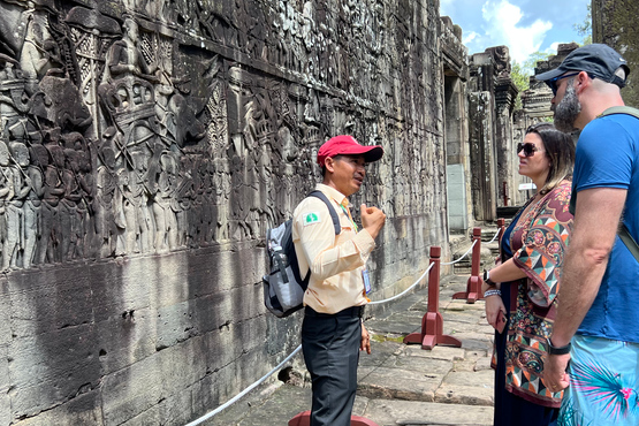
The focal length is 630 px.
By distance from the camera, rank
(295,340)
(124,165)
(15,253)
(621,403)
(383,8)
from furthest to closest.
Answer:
(383,8), (295,340), (124,165), (15,253), (621,403)

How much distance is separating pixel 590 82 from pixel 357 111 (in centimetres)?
621

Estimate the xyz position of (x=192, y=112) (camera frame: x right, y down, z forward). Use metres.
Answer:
(-0.94, -0.75, 4.63)

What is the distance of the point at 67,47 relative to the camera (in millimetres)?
3510

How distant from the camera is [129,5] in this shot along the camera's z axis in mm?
4020

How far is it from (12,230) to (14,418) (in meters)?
0.92

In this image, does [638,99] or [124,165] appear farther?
[124,165]

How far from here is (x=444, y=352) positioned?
6.59 m

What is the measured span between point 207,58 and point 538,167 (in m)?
2.89

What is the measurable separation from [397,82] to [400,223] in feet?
7.58

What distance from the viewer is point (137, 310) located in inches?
157

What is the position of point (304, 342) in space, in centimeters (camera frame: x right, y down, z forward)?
(-7, 63, 312)

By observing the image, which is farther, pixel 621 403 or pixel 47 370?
pixel 47 370

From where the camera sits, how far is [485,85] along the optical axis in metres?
20.0

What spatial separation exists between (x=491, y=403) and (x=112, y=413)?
9.48ft

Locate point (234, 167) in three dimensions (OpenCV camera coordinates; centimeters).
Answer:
(-71, -38, 522)

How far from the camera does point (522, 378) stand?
8.75 feet

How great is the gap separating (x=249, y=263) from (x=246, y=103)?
139 cm

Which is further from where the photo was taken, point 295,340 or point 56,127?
point 295,340

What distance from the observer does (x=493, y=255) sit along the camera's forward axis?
14408mm

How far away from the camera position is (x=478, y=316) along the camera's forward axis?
8706 mm

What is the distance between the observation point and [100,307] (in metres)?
3.68

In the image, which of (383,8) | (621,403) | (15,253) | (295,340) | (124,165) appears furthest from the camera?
(383,8)
